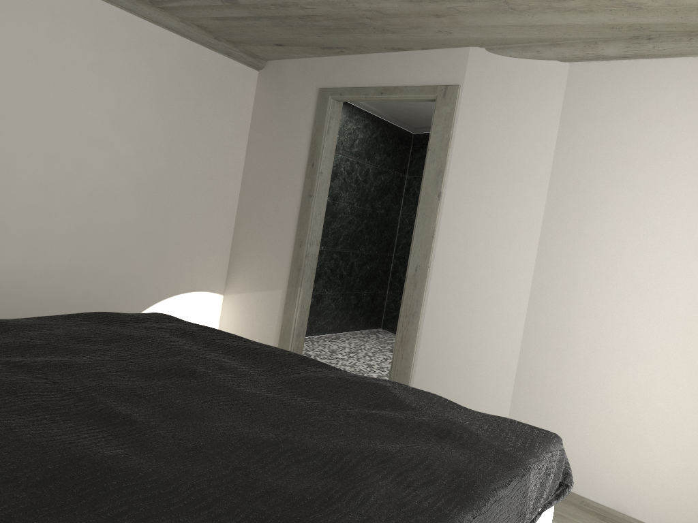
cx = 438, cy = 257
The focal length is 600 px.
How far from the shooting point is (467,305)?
415 centimetres

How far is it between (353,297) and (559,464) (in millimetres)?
5836

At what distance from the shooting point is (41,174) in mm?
4103

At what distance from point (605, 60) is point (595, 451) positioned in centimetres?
243

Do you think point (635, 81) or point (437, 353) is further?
point (437, 353)

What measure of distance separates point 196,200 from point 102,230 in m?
0.90

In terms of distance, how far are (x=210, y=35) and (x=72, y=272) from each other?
2219 mm

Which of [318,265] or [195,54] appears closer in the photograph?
[195,54]

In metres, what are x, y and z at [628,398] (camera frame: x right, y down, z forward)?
(1.12, 0.84, 3.52)

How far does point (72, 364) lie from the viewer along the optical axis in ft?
6.44

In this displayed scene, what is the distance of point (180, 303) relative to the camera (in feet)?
17.4

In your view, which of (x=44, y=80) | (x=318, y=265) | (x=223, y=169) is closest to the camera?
(x=44, y=80)

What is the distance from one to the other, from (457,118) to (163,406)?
3029 millimetres

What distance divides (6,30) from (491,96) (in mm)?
3142

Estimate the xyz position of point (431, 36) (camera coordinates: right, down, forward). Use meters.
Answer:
(-0.04, -1.54, 4.15)

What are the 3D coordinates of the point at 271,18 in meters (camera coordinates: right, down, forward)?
(-1.22, -1.74, 4.35)

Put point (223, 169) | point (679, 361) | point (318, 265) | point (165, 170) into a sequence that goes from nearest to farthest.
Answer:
point (679, 361) → point (165, 170) → point (223, 169) → point (318, 265)

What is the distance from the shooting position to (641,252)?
3537mm

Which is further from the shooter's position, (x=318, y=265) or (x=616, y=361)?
(x=318, y=265)

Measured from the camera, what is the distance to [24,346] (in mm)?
2097

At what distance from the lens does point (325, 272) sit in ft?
23.3

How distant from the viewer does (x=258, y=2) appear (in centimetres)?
405

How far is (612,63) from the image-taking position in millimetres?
3729
